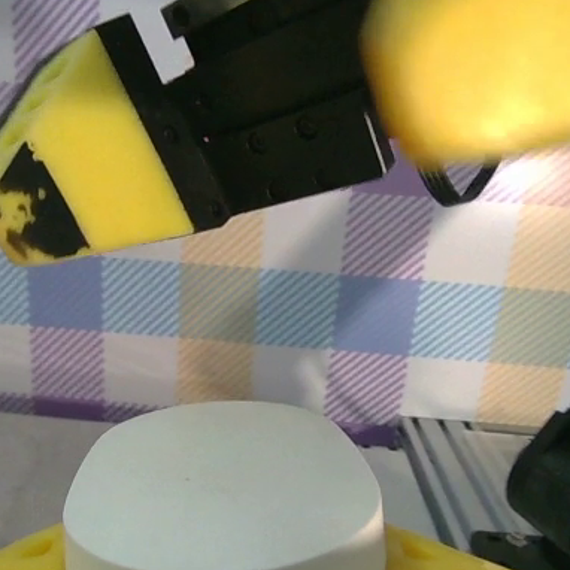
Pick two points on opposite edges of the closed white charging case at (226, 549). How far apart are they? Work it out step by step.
True size ~ 3.5 cm
Edges: (64, 549), (385, 549)
Size in the image = 385 - 64 = 321 px
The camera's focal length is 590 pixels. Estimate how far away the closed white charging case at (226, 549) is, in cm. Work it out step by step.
Distance = focal length * true size / size in the image = 590 * 3.5 / 321 = 6.4 cm
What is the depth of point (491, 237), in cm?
61.2
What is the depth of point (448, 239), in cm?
61.6
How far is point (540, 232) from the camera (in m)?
0.607
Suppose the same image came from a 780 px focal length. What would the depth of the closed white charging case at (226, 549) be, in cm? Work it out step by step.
Distance = focal length * true size / size in the image = 780 * 3.5 / 321 = 8.5 cm
